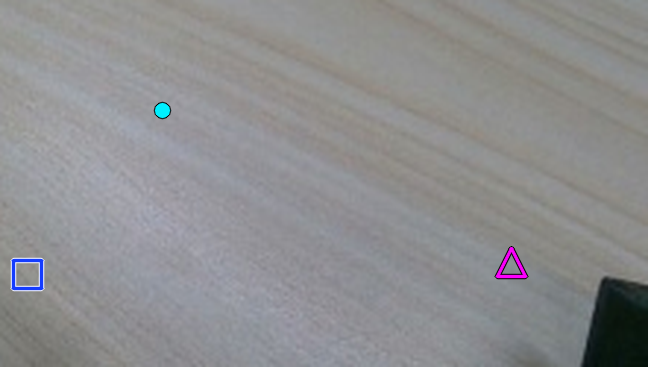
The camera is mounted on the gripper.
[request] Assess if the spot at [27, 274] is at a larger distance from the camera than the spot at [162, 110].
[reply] no
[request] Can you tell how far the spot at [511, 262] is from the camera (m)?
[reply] 0.11 m
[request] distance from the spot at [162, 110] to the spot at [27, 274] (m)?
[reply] 0.04 m
